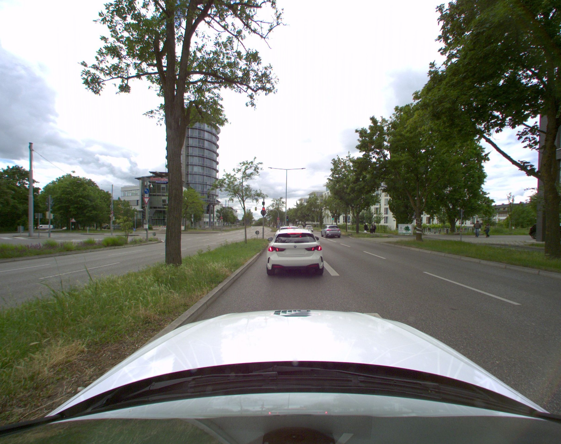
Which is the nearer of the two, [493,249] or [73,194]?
[493,249]

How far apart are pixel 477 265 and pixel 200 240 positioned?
981 inches

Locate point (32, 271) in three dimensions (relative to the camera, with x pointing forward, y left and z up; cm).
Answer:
(855, 909, -180)

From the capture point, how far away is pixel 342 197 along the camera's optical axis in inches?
1313

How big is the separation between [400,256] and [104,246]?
20.3m

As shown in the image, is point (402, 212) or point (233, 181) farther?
point (402, 212)

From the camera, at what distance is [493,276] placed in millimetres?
6268

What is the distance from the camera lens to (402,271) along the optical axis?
283 inches

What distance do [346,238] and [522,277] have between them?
20.1m

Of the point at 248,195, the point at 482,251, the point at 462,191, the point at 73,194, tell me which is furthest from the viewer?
the point at 73,194

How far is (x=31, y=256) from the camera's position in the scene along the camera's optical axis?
1238 cm

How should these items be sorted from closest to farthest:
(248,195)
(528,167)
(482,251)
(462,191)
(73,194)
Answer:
1. (528,167)
2. (482,251)
3. (248,195)
4. (462,191)
5. (73,194)

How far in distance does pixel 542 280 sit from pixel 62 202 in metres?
69.6

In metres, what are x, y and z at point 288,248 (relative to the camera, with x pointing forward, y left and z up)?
(6.64, -0.25, -0.78)

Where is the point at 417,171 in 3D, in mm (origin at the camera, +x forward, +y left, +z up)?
(16015, -10055, 3639)

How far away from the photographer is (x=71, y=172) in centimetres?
5375

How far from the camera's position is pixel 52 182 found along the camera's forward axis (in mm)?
57911

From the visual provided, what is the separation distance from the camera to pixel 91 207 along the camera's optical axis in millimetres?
51143

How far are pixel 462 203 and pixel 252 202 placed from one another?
1133 inches

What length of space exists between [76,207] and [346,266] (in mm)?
62712

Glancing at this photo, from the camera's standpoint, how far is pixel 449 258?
9.66 metres

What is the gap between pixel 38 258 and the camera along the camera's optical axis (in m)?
12.6

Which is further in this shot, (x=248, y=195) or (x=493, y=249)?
(x=248, y=195)
